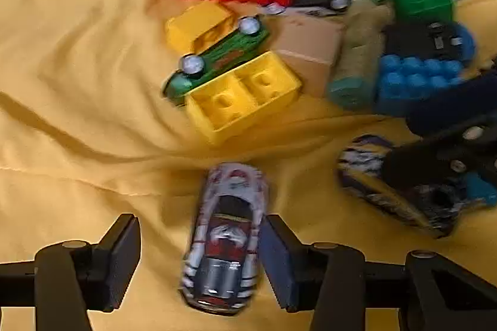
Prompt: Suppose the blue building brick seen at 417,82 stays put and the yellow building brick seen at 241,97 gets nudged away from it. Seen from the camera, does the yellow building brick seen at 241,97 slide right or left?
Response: left

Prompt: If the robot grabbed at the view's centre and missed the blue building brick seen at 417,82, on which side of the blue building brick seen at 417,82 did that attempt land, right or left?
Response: left

